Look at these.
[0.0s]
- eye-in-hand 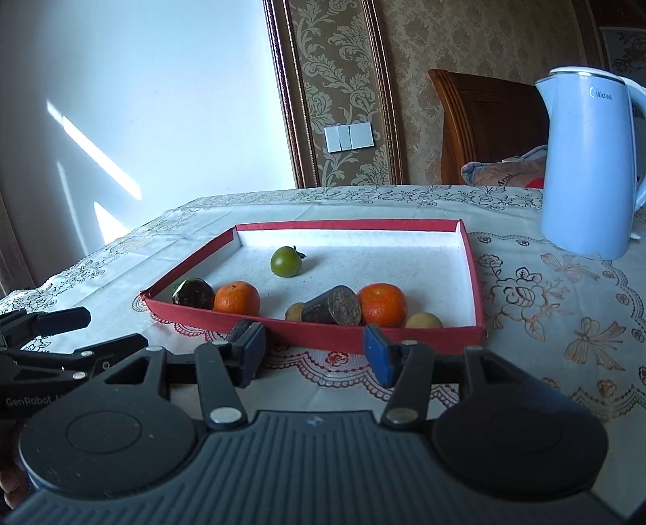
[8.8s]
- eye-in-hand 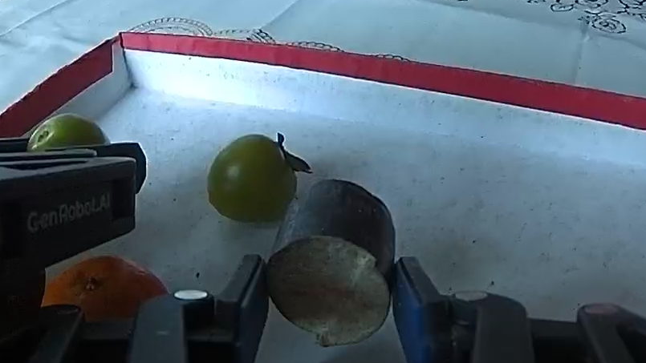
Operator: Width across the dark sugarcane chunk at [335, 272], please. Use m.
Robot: about 0.028 m
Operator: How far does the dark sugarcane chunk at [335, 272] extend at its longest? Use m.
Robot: about 0.041 m
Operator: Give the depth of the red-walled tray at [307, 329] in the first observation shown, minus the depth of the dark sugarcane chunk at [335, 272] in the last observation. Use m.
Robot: 0.083 m
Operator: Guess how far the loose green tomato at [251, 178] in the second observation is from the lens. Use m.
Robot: about 0.223 m
